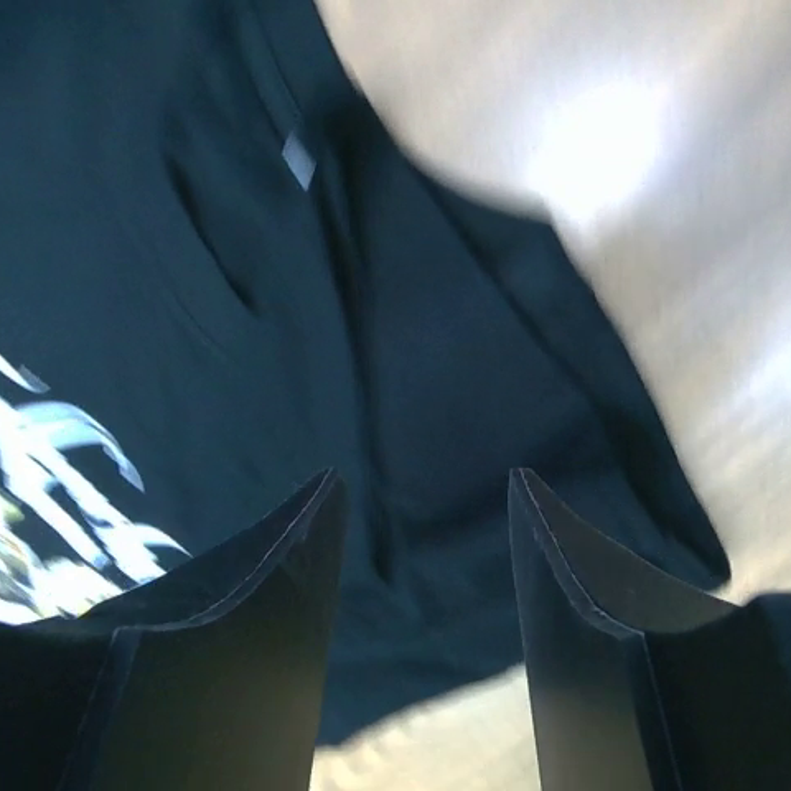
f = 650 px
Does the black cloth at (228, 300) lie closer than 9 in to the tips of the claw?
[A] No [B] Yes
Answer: B
